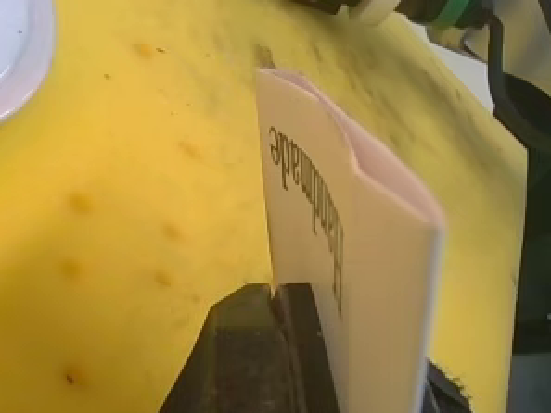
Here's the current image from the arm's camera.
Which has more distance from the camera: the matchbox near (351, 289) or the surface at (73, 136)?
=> surface at (73, 136)
